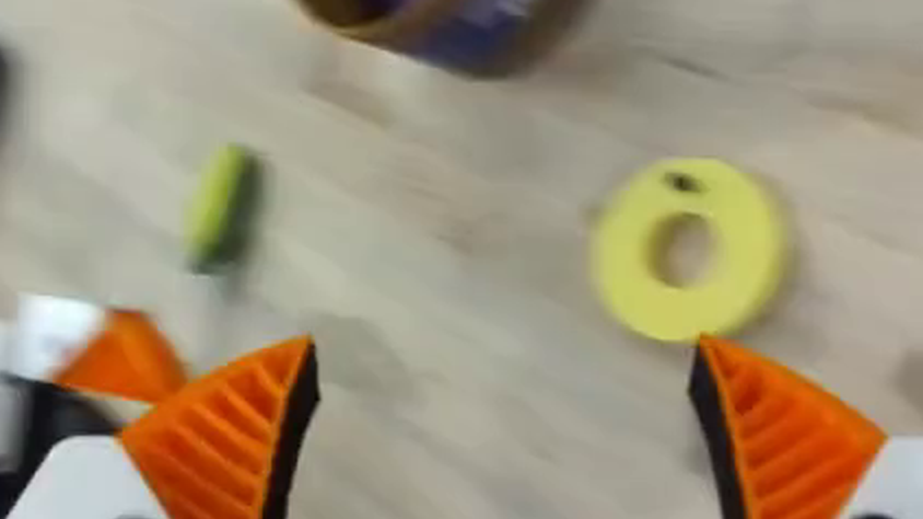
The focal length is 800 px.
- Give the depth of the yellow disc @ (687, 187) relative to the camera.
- 391 mm
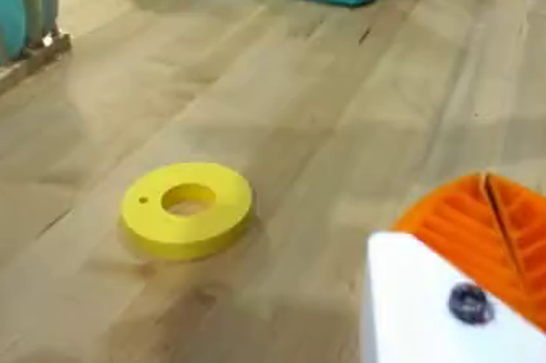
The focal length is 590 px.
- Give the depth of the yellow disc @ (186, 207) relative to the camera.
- 426 mm
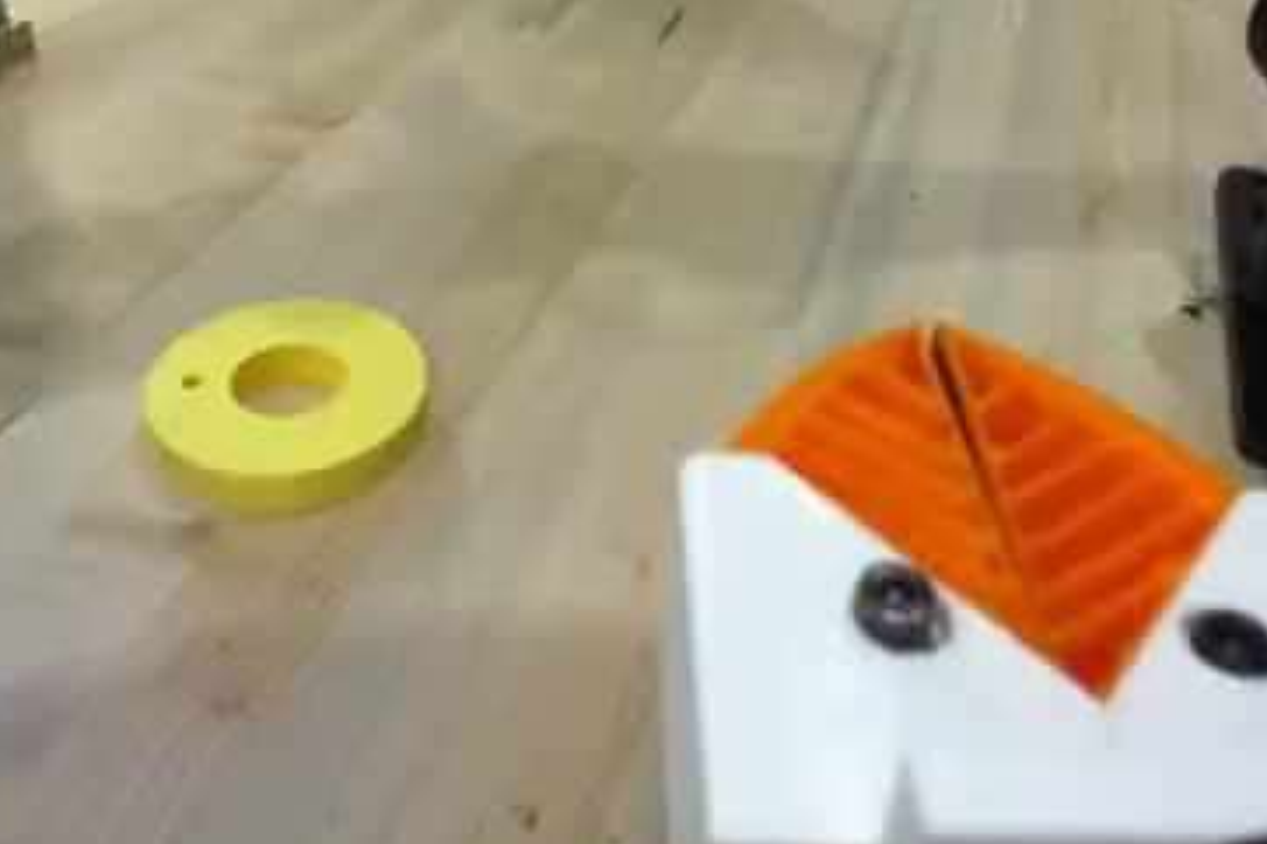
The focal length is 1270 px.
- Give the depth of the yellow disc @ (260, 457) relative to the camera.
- 384 mm
